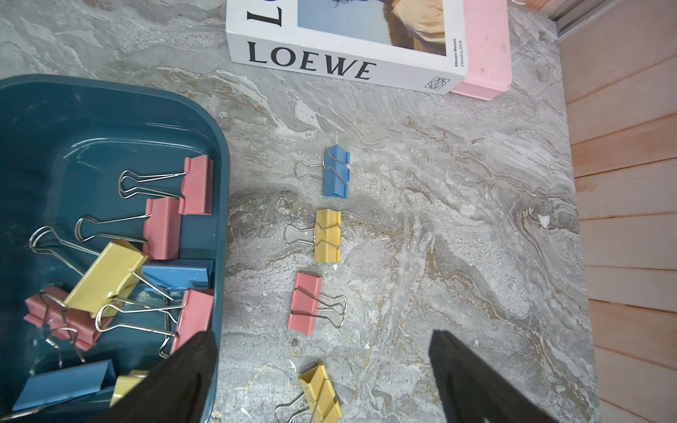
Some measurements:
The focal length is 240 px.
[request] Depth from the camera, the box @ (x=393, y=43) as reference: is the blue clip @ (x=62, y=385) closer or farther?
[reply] closer
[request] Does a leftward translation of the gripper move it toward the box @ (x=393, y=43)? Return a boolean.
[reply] false
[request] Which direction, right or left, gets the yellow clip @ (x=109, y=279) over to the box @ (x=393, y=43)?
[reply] right
